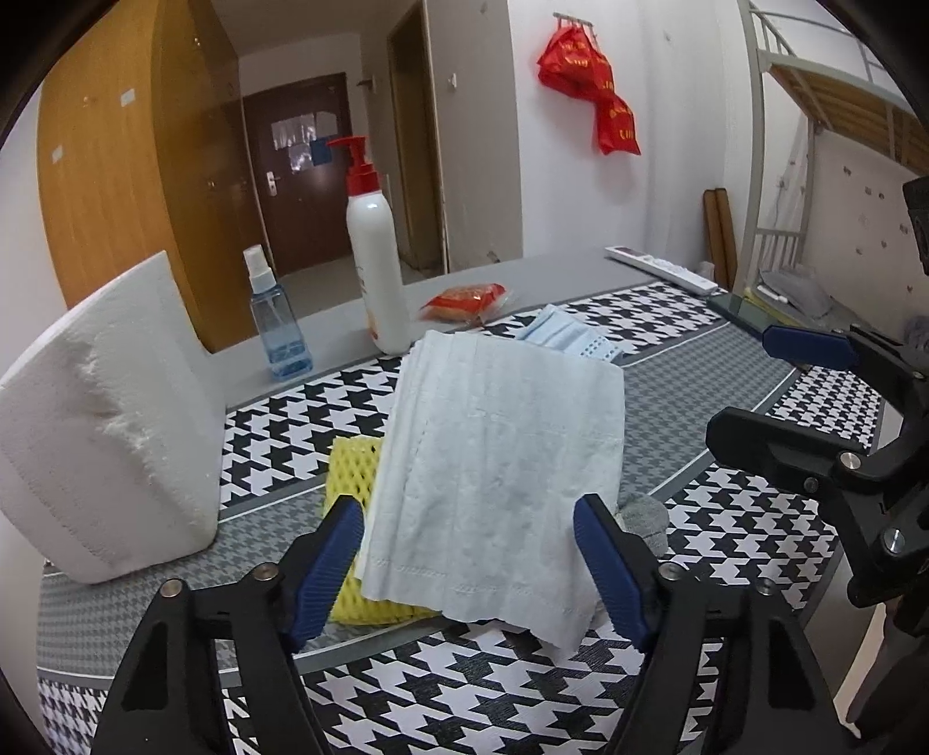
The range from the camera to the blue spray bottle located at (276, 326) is 28 cm.
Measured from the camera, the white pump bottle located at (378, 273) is 27 cm away.
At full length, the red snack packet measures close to 8 cm.
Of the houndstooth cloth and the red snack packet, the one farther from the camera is the red snack packet.
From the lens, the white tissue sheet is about 14 cm away.
